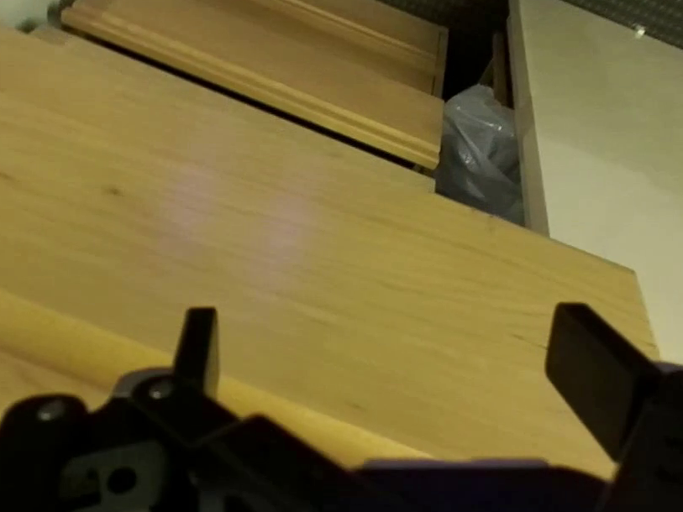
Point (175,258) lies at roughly 9.3 inches from the camera.
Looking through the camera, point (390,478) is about 3.7 inches away.
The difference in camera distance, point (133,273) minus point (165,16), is -29.6 inches.
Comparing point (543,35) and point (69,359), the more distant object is point (543,35).
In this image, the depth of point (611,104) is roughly 43.7 inches.
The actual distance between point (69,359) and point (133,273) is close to 1.6 inches.
